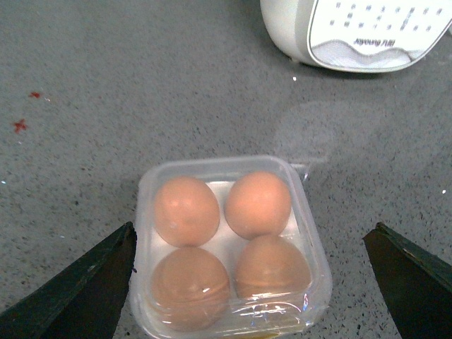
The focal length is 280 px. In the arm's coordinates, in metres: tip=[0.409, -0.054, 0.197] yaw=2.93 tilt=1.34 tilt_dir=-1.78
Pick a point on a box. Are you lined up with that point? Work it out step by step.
Box: at (273, 316)
Spot straight below the gripper: (239, 295)
Error right in the picture ~ 0.018 m
Error up in the picture ~ -0.005 m
Picture right, in the arm's axes = (cos(yaw), sin(yaw)) = (cos(2.93), sin(2.93)) = (-0.978, 0.210)
Picture up, in the arm's axes = (-sin(yaw), cos(yaw)) = (-0.210, -0.978)
Move = error right * picture right + error up * picture up = 0.018 * (-0.978, 0.210) + (-0.005) * (-0.210, -0.978) = (-0.017, 0.009) m
Goal = tip + move = (0.409, -0.054) + (-0.017, 0.009) = (0.392, -0.045) m
Distance to move = sqrt((-0.017)**2 + 0.009**2) = 0.019 m
Lined up (within 0.02 m)? 0.019 < 0.02, so yes
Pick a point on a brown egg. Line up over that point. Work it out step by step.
Brown egg: at (186, 204)
Spot straight below the gripper: (239, 295)
Error right in the picture ~ -0.029 m
Error up in the picture ~ 0.042 m
Picture right, in the arm's axes = (cos(yaw), sin(yaw)) = (cos(2.93), sin(2.93)) = (-0.978, 0.210)
Picture up, in the arm's axes = (-sin(yaw), cos(yaw)) = (-0.210, -0.978)
Move = error right * picture right + error up * picture up = -0.029 * (-0.978, 0.210) + 0.042 * (-0.210, -0.978) = (0.020, -0.047) m
Goal = tip + move = (0.409, -0.054) + (0.020, -0.047) = (0.429, -0.101) m
Distance to move = sqrt(0.020**2 + (-0.047)**2) = 0.051 m
Lined up before moving (within 0.02 m)? 0.051 >= 0.02, so no
